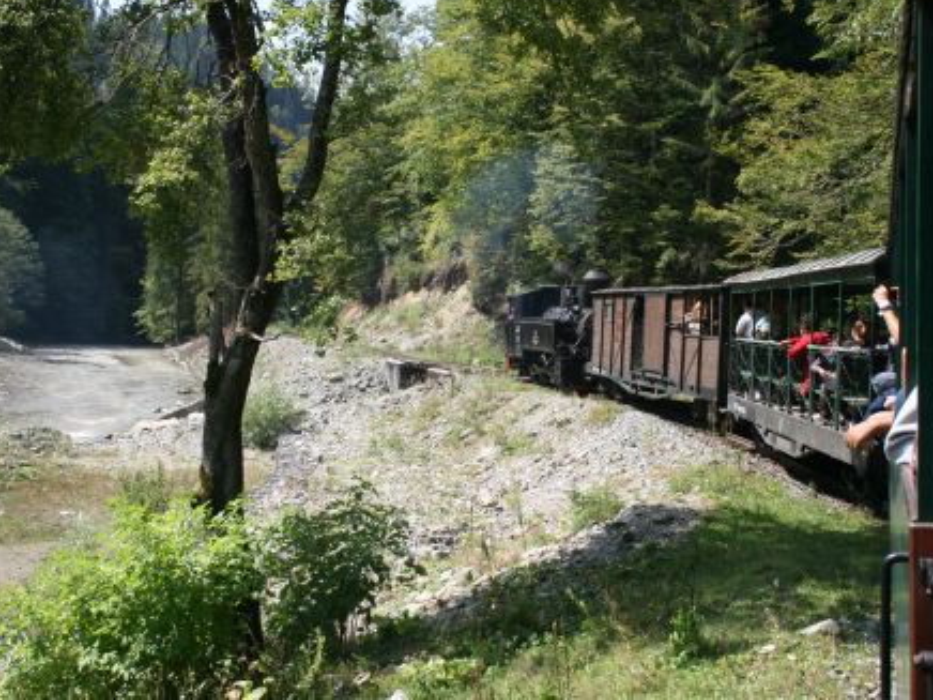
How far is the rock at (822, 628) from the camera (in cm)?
765.2
